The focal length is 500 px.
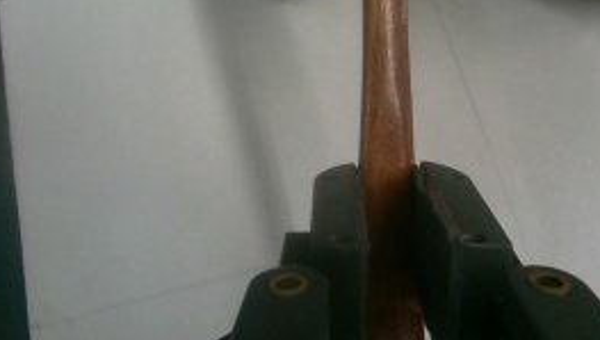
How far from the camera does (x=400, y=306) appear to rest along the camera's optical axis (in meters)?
0.089

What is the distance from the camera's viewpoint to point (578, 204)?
8.06 inches

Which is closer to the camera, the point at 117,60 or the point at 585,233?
the point at 585,233

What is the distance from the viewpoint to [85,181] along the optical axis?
219mm

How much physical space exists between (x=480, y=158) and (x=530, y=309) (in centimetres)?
16.2

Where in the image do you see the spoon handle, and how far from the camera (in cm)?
(386, 110), 9.2 cm

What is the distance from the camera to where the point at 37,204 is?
21.8 cm

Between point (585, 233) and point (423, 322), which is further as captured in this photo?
point (585, 233)

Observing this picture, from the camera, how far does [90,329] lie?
203mm

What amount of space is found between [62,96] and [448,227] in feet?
0.680

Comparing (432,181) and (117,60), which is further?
(117,60)

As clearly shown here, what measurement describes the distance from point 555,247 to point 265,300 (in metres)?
0.176

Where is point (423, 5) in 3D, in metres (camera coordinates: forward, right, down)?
(0.235, 0.060, -0.079)

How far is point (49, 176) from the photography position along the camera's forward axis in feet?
0.725

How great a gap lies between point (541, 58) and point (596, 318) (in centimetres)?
19.7

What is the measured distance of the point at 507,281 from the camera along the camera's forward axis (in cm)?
6.7

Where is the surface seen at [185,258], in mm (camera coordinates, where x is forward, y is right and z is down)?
(208, -46, 37)

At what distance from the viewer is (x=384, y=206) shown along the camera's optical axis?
91mm
